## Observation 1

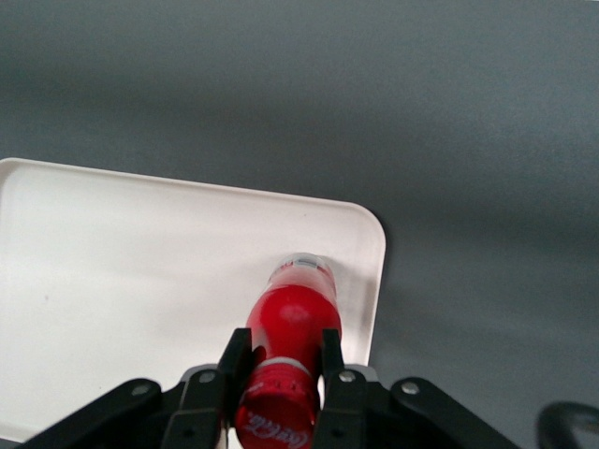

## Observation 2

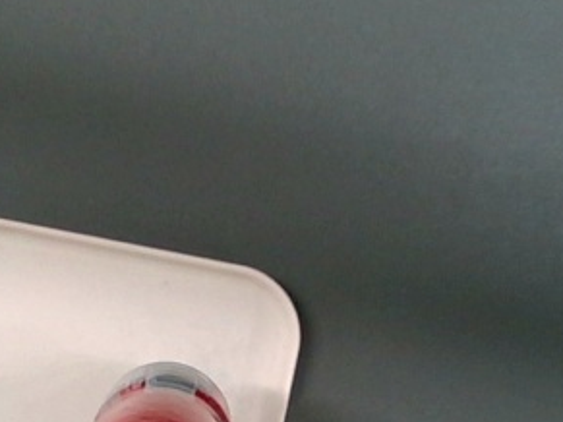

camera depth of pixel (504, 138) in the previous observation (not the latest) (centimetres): 30
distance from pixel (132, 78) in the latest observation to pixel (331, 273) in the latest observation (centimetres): 14
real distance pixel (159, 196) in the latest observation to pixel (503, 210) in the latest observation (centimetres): 17
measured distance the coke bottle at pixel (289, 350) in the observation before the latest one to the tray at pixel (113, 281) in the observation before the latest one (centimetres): 26
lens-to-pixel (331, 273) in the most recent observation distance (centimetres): 38
